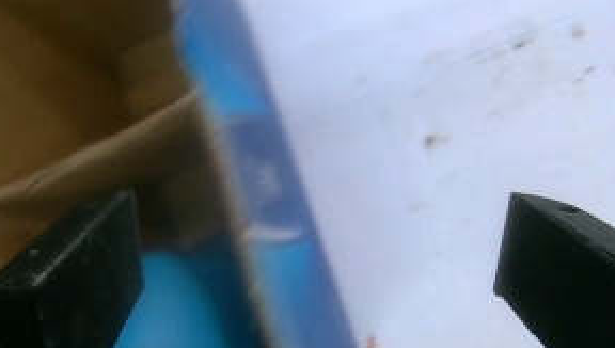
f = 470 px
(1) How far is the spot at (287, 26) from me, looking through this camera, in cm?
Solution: approximately 30.7 centimetres
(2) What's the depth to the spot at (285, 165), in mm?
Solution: approximately 260 millimetres
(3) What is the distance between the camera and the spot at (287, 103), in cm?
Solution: approximately 30.7 centimetres
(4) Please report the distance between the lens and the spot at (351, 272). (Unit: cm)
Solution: approximately 30.4 centimetres
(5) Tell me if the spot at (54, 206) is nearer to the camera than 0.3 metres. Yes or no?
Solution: yes
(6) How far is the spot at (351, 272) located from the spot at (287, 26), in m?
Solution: approximately 0.165 metres
